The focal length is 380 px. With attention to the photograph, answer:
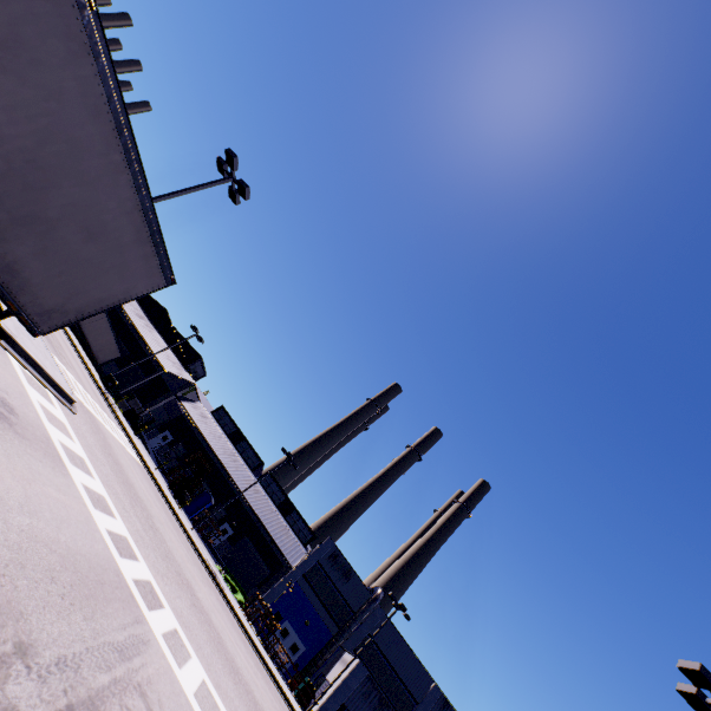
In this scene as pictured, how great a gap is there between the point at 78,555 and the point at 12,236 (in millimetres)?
5502

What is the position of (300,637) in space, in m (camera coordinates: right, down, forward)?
(-5.20, 26.25, 35.18)

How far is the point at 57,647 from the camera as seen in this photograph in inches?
176

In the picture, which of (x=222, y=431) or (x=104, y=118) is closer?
(x=104, y=118)

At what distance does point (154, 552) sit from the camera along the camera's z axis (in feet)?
42.9

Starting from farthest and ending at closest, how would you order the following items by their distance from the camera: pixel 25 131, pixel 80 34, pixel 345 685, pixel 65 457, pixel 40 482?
pixel 345 685 → pixel 65 457 → pixel 40 482 → pixel 25 131 → pixel 80 34

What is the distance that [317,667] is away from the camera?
33.3 m

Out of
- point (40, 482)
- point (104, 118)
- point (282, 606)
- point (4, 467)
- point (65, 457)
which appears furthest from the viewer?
point (282, 606)

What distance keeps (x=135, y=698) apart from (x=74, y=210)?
7.58 meters

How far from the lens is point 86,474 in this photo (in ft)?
35.2

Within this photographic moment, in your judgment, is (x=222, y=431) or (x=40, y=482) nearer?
(x=40, y=482)

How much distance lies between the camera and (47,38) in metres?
4.58

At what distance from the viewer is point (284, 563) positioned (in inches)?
1743

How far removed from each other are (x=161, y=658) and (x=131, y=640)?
1.33 m

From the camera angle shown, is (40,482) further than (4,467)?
Yes

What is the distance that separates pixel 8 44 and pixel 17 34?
15 cm

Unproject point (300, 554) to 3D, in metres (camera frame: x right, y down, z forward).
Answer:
(-6.45, 22.97, 43.57)

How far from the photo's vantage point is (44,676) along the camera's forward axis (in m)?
3.96

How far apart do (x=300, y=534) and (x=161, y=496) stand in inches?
1047

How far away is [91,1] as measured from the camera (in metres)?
4.62

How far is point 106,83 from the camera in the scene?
17.2 feet

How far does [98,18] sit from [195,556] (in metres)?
27.4

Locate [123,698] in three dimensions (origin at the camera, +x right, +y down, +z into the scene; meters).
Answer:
(-3.23, 4.76, 5.22)
